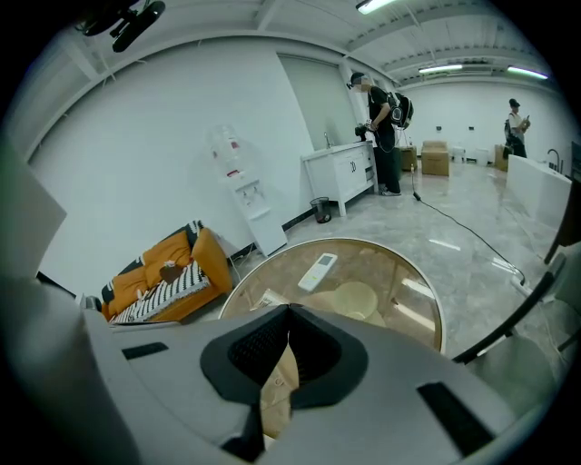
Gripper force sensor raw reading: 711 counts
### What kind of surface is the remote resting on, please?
It is resting on a round, glass-like tabletop.

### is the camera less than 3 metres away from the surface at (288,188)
yep

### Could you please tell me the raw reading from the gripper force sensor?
711 counts

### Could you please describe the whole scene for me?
A wide, fisheye view shows a bright room with white walls and a shiny tiled floor, with a round glass-topped table just beyond the gripper. An orange sofa with a striped throw and a white water dispenser stand along the left side, and a white cabinet is further back. Two people wearing dark headgear stand in the background, near some cardboard boxes.

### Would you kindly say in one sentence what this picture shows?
A grey and black gripper reaches toward a round table holding a white remote, in a large white room with a sofa, a water dispenser and two people.

